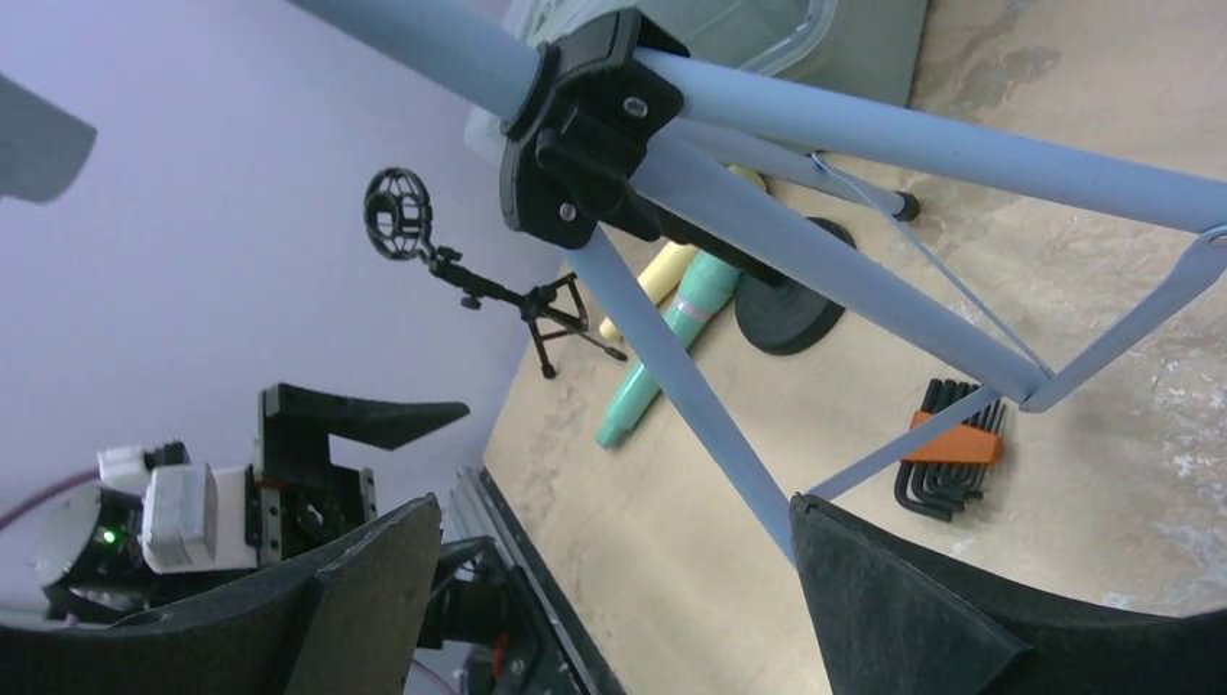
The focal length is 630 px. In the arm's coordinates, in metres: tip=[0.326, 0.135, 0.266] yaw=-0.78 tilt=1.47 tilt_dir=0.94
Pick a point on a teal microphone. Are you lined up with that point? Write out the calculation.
Teal microphone: pixel (709, 281)
Where the gripper would land if lowered straight down: (1100, 647)
Offset right in the image ≈ -0.152 m
Offset up in the image ≈ 0.311 m
Image right, in the arm's axes = (cos(yaw), sin(yaw)) = (cos(-0.78), sin(-0.78)) = (0.711, -0.703)
Image up, in the arm's axes = (-sin(yaw), cos(yaw)) = (0.703, 0.711)
Move = offset right × image right + offset up × image up = -0.152 × (0.711, -0.703) + 0.311 × (0.703, 0.711) = (0.111, 0.328) m
Goal = tip + move = (0.326, 0.135) + (0.111, 0.328) = (0.437, 0.463) m
Length of the move = √(0.111² + 0.328²) = 0.346 m
Lined up (within 0.02 m)? 0.346 ≥ 0.02, so no
